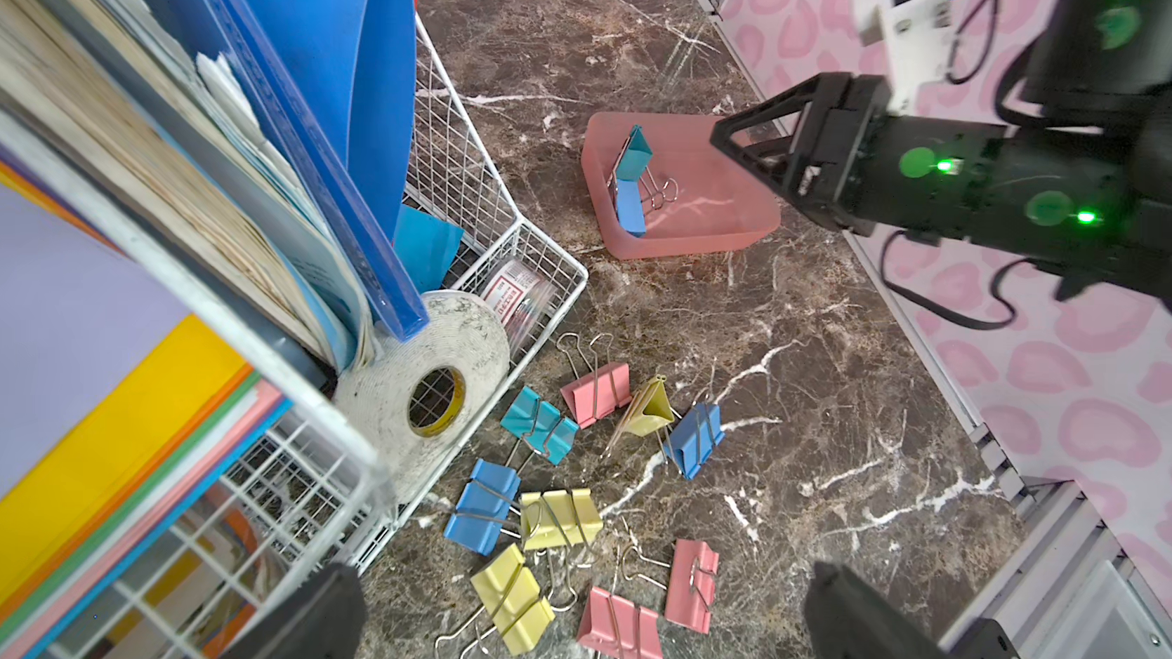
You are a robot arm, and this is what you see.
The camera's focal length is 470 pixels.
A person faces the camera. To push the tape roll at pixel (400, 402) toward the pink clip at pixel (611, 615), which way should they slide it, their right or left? Left
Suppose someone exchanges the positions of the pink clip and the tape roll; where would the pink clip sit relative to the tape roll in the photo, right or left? Left
